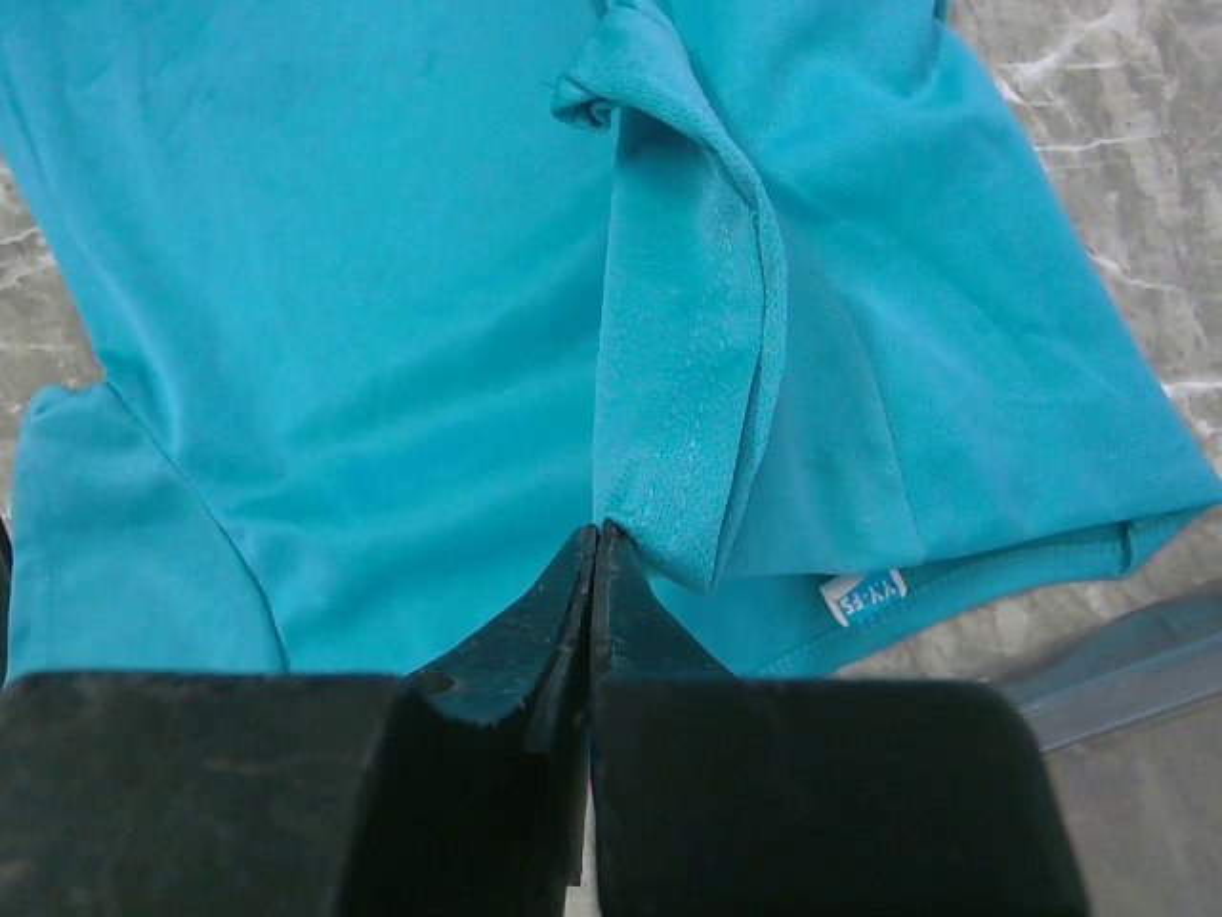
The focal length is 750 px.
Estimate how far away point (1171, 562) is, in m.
0.237
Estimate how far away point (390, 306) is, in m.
0.266
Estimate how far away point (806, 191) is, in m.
0.221
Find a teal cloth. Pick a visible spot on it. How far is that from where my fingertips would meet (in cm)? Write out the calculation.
Where the fingertips would meet: pixel (599, 548), depth ~ 14.9 cm
Teal cloth: pixel (783, 319), depth ~ 14.6 cm
Forward = object depth - fingertip depth = 14.6 - 14.9 = -0.3 cm
Right of the fingertips ~ 3.6 cm
Down from the fingertips ~ -4.5 cm
Distance = sqrt(forward**2 + right**2 + down**2) = sqrt((-0.3)**2 + 3.6**2 + (-4.5)**2) = 5.8 cm
